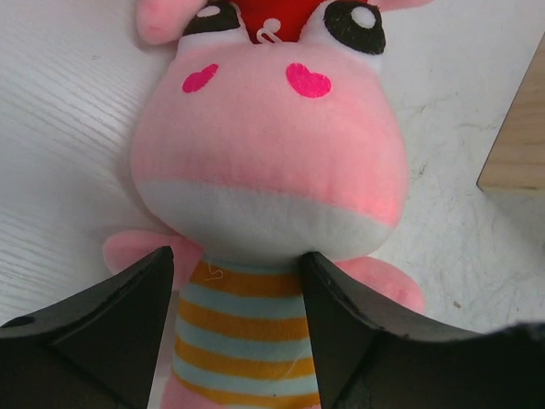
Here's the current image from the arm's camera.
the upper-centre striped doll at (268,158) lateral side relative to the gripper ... right
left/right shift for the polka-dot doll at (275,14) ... right: 0.6 in
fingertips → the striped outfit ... 1.5 in
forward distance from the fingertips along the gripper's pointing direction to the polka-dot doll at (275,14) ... 3.1 in
